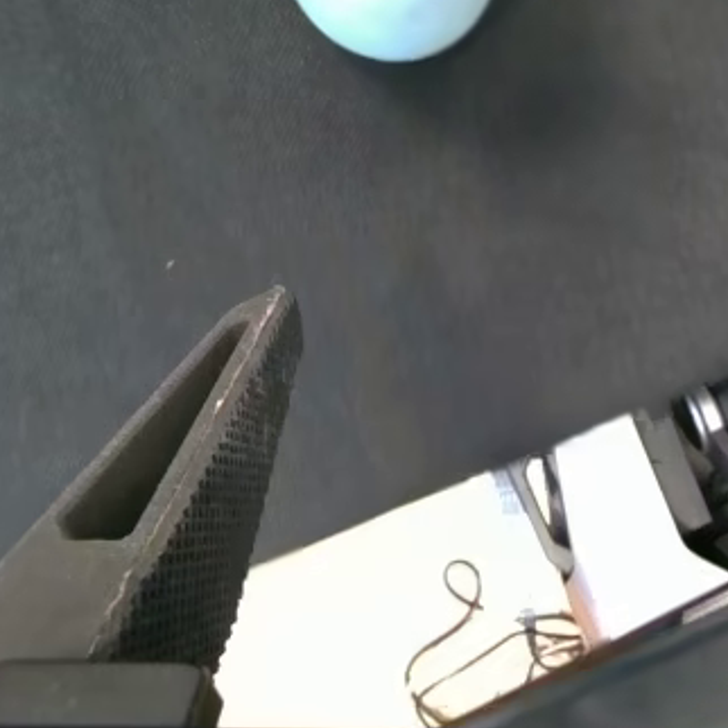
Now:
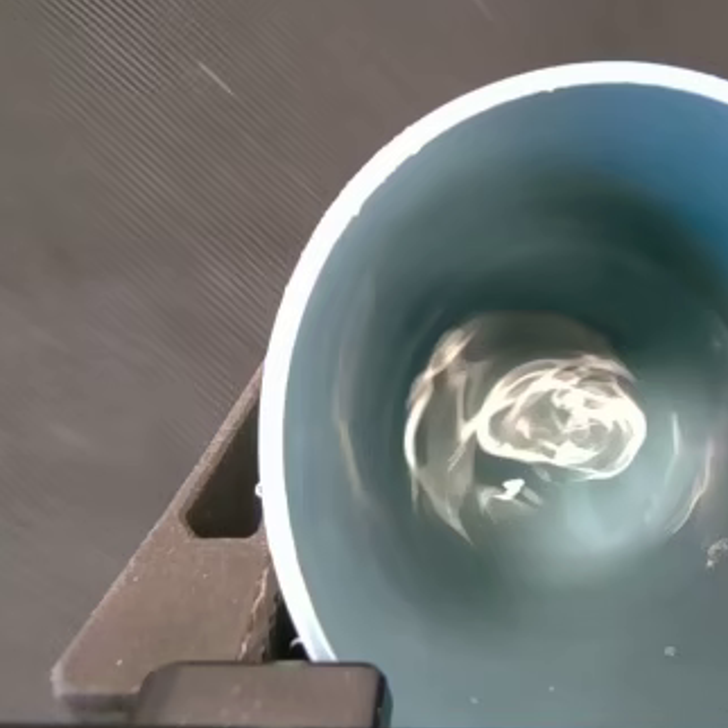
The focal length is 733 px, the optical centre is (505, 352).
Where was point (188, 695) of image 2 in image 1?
on the gripper
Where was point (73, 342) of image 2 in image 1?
out of view
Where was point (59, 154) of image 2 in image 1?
out of view
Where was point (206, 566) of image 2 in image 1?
on the gripper
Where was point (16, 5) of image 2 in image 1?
out of view
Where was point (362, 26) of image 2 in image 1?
out of view
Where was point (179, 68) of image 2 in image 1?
out of view
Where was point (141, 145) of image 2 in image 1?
out of view
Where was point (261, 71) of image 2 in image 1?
out of view
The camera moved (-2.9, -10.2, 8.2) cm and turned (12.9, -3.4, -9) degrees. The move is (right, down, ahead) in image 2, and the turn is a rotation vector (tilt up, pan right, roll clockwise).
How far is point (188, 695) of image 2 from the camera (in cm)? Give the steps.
In image 1: it moves with the camera, so can't triangulate
Estimated depth ~ 6.3 cm
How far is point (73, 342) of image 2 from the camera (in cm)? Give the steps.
In image 1: out of view, so can't triangulate
Estimated depth ~ 18.2 cm
